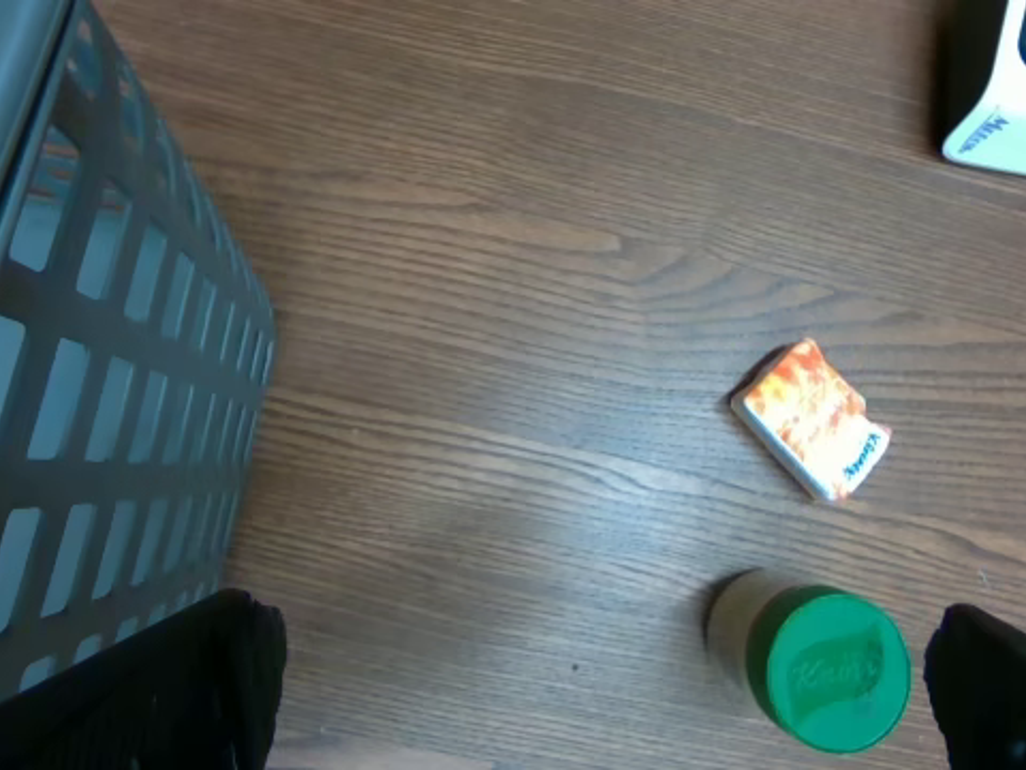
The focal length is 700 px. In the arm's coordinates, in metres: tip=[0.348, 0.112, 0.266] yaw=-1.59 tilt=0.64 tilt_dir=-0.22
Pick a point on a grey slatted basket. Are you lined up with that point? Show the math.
Grey slatted basket: at (39, 366)
Going straight down, the gripper lands at: (516, 536)
Error right in the picture ~ -0.104 m
Error up in the picture ~ 0.043 m
Picture right, in the arm's axes = (cos(yaw), sin(yaw)) = (cos(-1.59), sin(-1.59)) = (-0.019, -1.000)
Picture up, in the arm's axes = (-sin(yaw), cos(yaw)) = (1.000, -0.019)
Move = error right * picture right + error up * picture up = -0.104 * (-0.019, -1.000) + 0.043 * (1.000, -0.019) = (0.045, 0.103) m
New position = tip + move = (0.348, 0.112) + (0.045, 0.103) = (0.393, 0.215) m
Distance to move = sqrt(0.045**2 + 0.103**2) = 0.112 m
Lined up (within 0.02 m)? 0.112 >= 0.02, so no
